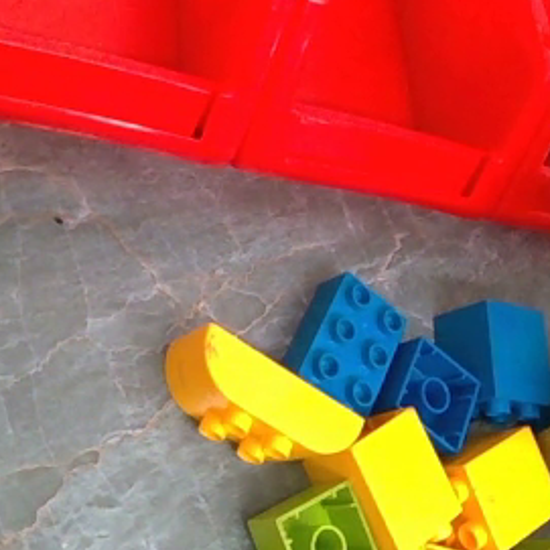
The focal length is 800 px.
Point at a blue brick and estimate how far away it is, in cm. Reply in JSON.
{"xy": [425, 380], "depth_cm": 29.7}
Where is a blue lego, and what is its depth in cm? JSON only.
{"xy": [344, 346], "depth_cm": 28.7}
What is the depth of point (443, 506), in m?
0.27
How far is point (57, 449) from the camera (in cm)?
24.4
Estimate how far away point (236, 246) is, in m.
0.30
